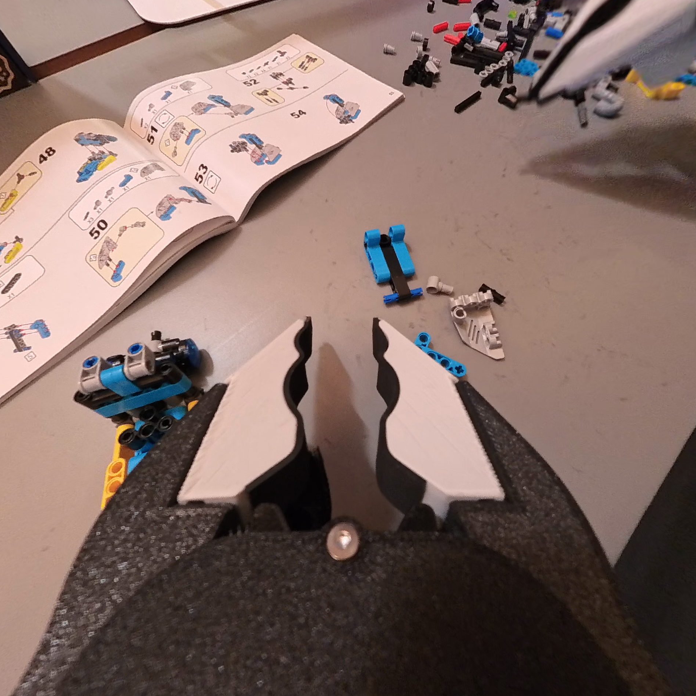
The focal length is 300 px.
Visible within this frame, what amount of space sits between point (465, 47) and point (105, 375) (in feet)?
1.240

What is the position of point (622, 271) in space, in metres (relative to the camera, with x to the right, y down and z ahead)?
(0.179, -0.050, 0.195)

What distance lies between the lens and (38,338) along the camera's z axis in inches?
6.34

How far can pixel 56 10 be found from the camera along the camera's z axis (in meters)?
0.274

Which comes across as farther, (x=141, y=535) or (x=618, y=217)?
(x=618, y=217)

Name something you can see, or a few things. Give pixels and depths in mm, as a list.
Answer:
- black beam (391, 261): 184 mm

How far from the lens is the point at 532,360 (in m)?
0.171

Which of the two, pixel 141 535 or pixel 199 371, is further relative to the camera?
pixel 199 371

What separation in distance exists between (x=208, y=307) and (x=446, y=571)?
173 mm

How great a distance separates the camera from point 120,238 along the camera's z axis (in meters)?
0.172

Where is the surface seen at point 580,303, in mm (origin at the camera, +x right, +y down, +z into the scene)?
(145, -28, 186)

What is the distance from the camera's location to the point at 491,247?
7.83 inches

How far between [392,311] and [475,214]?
0.099 metres

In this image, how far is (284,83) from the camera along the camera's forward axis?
246 millimetres

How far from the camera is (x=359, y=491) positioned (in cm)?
14.5

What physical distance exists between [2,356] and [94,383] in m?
0.095

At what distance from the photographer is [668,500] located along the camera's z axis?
0.141 meters

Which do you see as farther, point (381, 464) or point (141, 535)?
point (381, 464)
